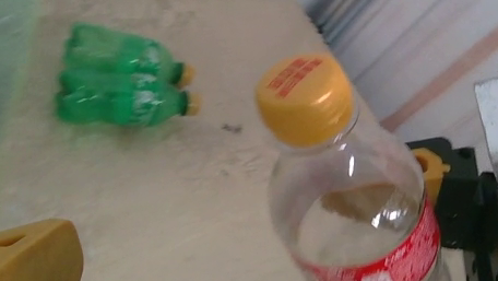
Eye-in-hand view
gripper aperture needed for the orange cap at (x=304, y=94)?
0.030 metres
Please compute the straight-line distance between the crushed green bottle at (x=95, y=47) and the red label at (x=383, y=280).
0.431 metres
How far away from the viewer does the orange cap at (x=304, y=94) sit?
0.132 metres
